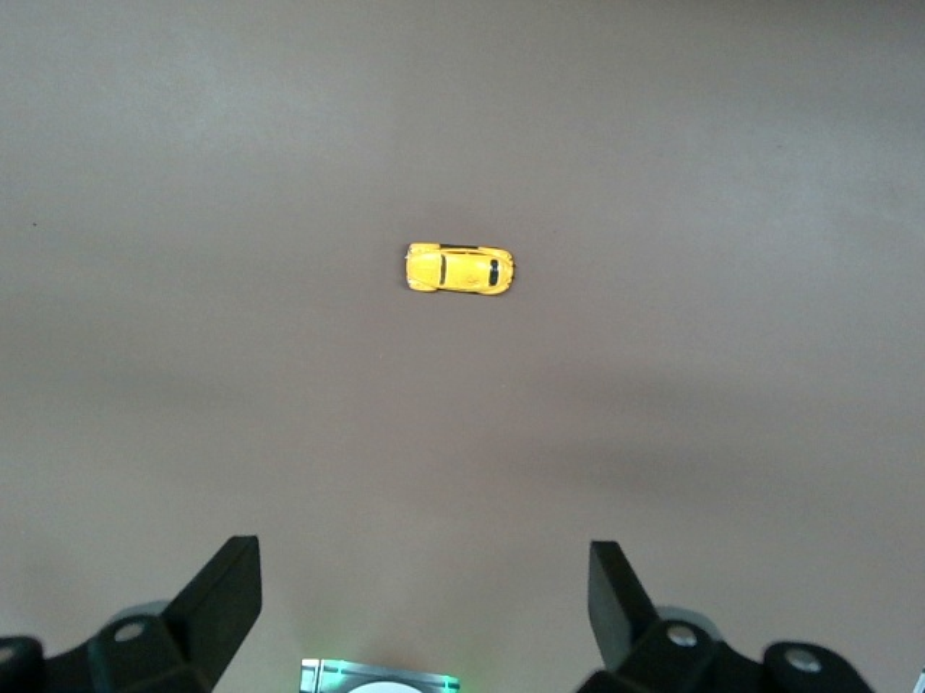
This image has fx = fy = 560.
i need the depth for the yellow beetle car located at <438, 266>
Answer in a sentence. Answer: The depth of the yellow beetle car located at <438, 266> is 54.1 cm.
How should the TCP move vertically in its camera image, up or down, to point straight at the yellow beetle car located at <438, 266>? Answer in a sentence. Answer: In the gripper's camera frame, the direction toward the yellow beetle car located at <438, 266> is up.
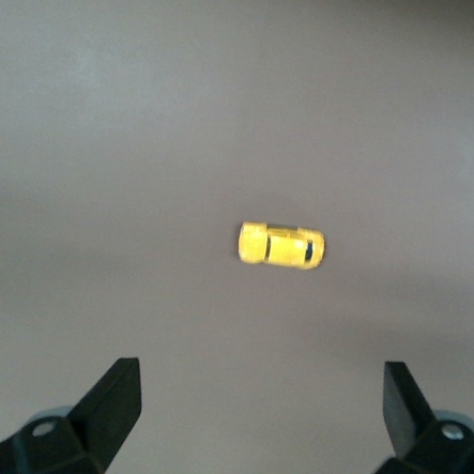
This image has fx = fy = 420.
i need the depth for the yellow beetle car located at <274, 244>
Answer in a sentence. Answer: The depth of the yellow beetle car located at <274, 244> is 49.3 cm.
